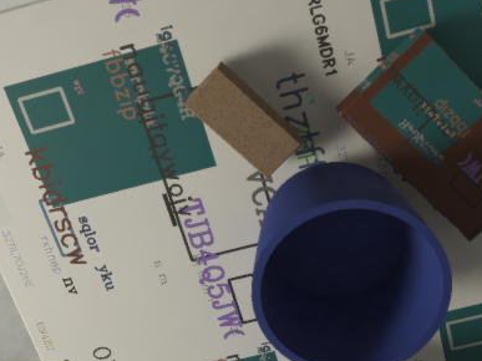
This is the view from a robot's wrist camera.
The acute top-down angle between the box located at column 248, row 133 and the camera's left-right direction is 42 degrees.
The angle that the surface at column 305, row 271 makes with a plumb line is 90 degrees.
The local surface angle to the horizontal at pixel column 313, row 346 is 87 degrees.
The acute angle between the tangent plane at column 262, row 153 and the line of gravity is 90 degrees.
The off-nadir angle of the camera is 21 degrees.
